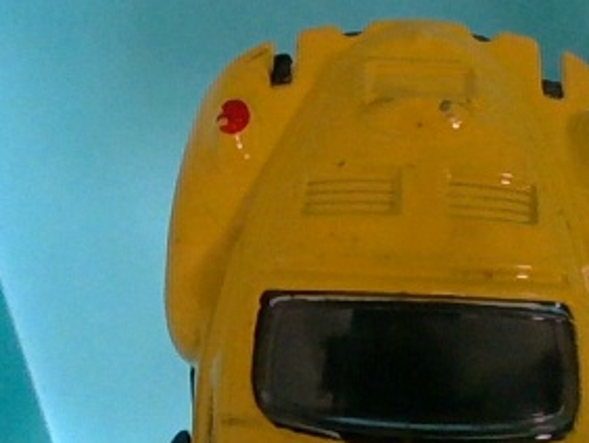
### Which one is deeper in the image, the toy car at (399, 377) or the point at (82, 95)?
The point at (82, 95)

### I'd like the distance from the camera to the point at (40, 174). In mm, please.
192 mm

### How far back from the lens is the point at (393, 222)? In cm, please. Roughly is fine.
7 cm

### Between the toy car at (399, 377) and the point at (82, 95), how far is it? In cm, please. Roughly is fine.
14 cm

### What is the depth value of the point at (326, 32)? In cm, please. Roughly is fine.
8 cm

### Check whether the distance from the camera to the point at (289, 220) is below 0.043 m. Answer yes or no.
No

